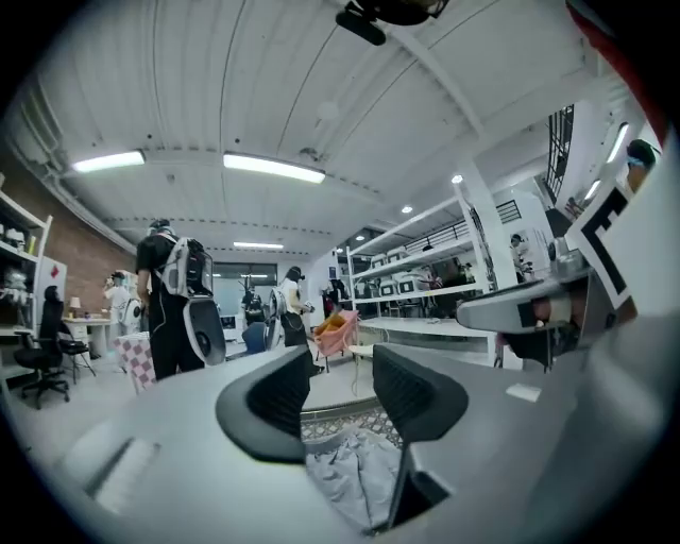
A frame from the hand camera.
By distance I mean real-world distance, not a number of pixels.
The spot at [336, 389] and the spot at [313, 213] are 3.21 m apart.
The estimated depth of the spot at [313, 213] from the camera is 3.34 m.
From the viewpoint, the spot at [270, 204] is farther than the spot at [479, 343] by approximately 1.29 m.
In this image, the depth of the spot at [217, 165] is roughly 1.57 m.
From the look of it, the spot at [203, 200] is 2.25 m from the camera.
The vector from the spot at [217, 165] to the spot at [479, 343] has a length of 4.12 m.
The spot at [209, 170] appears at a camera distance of 1.72 m.
